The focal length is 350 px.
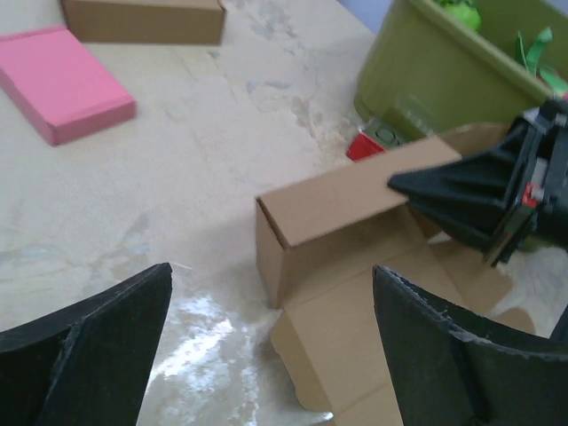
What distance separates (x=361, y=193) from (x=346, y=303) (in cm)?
11.2

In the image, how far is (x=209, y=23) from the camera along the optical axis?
442 millimetres

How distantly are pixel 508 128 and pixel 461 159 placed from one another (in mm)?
118

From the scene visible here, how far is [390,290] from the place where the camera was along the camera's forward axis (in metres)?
0.12

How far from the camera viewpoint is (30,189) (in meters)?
0.29

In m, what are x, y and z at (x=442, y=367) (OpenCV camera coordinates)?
(0.037, 0.037, 0.083)

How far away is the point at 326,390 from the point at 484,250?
16.3 cm

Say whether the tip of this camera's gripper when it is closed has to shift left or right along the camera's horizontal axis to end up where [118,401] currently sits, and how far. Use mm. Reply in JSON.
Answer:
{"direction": "left", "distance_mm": 43}

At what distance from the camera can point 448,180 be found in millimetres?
258

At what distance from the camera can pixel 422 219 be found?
1.227ft

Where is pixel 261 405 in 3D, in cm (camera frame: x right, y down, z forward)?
(-2.1, 14.2, 25.7)

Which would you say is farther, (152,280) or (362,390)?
(362,390)

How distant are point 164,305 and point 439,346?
104mm

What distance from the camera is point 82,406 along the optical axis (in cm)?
8.4

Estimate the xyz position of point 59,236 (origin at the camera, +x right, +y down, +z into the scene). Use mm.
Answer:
(-186, 17, 277)

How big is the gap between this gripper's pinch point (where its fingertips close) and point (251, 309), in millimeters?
158

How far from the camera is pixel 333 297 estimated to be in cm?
31.7

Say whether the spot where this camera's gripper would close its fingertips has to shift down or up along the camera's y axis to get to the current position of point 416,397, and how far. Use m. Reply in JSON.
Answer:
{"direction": "down", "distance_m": 0.028}

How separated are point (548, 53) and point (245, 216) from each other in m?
0.50

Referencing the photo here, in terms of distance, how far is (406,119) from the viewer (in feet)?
1.39

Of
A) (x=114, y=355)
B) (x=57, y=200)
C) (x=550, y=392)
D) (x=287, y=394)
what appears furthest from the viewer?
(x=57, y=200)

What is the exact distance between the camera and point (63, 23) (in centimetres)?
40.7

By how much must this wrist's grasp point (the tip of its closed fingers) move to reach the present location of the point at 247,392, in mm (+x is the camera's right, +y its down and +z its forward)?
(-24, 109, 111)

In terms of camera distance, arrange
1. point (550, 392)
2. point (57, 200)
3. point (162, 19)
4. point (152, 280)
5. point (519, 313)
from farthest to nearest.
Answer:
point (162, 19)
point (519, 313)
point (57, 200)
point (152, 280)
point (550, 392)

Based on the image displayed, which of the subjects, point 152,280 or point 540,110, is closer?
point 152,280

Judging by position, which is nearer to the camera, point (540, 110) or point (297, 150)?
point (540, 110)

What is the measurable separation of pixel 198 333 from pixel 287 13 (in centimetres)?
53.7
